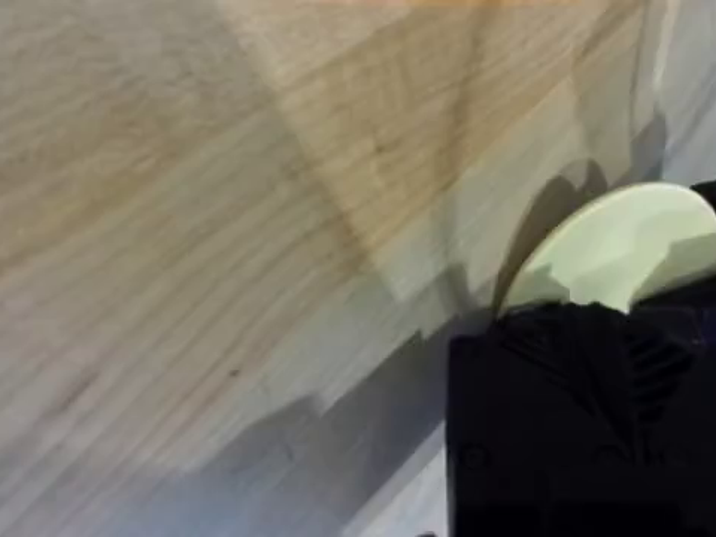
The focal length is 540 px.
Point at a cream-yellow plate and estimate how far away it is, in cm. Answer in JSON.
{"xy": [636, 246], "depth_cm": 19.6}
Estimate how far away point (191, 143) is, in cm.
8.8
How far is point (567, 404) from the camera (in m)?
0.14
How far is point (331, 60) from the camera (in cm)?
10.5
